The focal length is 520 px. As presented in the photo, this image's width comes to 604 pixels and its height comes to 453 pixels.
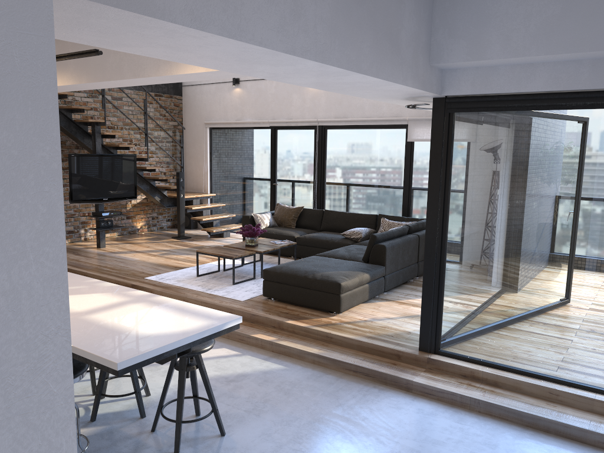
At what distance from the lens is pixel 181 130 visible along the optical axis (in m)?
10.7

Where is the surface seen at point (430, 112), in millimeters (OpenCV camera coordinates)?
(1892, -1793, 7712)

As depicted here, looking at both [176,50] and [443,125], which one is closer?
[176,50]

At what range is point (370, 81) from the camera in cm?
314

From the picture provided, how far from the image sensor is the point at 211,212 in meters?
10.6

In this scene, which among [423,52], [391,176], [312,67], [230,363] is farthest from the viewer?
[391,176]

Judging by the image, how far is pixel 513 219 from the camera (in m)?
3.84

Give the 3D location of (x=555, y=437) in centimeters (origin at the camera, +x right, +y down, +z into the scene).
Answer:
(167, 133, 344)

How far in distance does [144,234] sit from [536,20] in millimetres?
8130

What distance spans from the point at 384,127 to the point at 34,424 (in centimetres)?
798

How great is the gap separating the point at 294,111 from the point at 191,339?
22.9 feet

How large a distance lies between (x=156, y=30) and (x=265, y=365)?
320 cm

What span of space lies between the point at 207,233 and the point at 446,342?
6.43m

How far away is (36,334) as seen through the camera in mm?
656

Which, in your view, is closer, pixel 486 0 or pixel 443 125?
pixel 486 0

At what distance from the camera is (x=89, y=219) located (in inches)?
361

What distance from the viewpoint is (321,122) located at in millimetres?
8780

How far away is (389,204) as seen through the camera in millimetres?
8354

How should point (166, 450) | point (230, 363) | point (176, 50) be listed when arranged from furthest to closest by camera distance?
point (230, 363) → point (166, 450) → point (176, 50)

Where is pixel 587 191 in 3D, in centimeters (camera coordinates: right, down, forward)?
(194, -29, 355)

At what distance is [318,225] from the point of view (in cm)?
846

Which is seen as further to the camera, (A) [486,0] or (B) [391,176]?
(B) [391,176]

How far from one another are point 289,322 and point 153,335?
2.51 m
